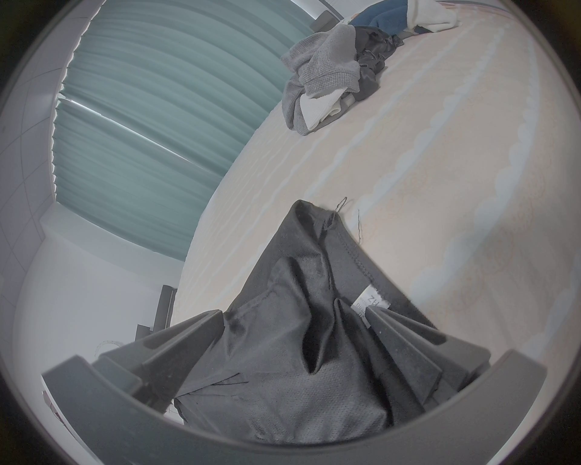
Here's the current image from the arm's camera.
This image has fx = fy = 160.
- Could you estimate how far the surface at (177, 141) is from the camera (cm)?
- 112.6 centimetres
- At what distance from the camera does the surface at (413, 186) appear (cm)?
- 9.6 centimetres
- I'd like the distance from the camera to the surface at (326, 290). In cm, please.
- 11.3 centimetres
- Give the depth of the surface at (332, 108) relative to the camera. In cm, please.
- 19.5 centimetres
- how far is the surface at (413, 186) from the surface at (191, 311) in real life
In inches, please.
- 23.8 inches
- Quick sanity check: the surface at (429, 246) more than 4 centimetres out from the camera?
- Yes
